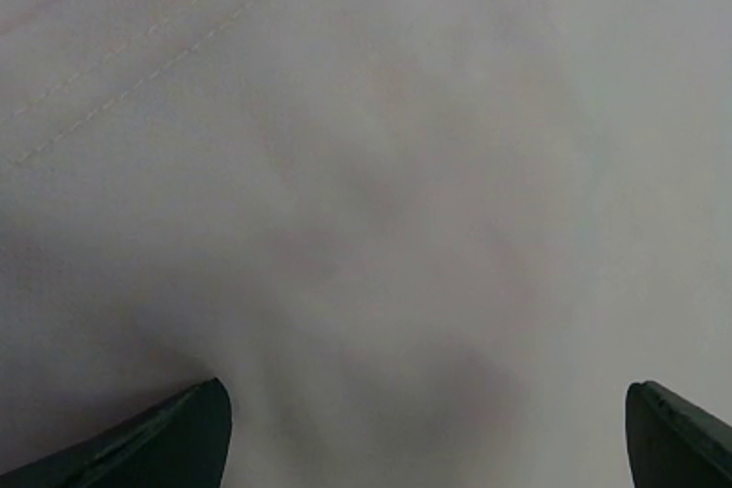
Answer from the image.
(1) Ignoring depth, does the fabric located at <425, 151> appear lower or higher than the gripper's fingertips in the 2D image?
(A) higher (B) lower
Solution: (A) higher
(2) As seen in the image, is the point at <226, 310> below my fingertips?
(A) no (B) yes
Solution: (A) no
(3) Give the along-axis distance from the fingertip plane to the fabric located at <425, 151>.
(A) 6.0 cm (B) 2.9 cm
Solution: (A) 6.0 cm
